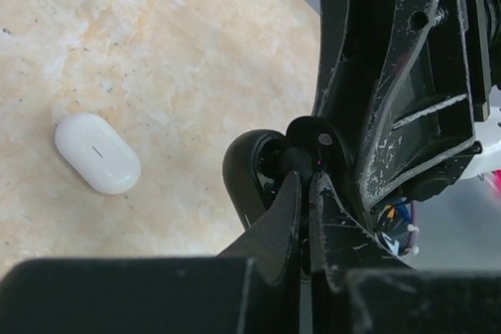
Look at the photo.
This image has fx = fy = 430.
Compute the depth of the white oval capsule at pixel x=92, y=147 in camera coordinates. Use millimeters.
Looks like 301 millimeters.
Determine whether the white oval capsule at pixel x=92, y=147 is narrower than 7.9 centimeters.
yes
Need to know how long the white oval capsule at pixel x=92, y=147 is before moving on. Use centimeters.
Approximately 6.7 centimeters.
